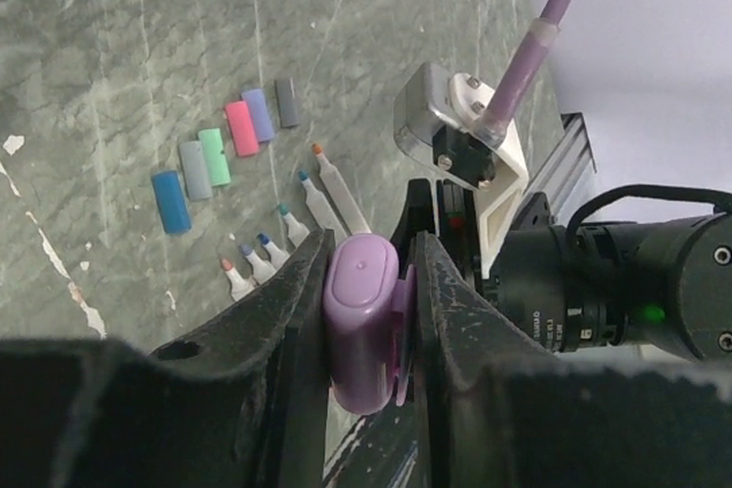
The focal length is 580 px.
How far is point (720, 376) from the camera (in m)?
0.034
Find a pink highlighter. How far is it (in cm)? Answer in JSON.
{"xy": [367, 303], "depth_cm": 11.2}
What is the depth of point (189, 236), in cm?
30.3
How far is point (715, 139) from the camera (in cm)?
72.9
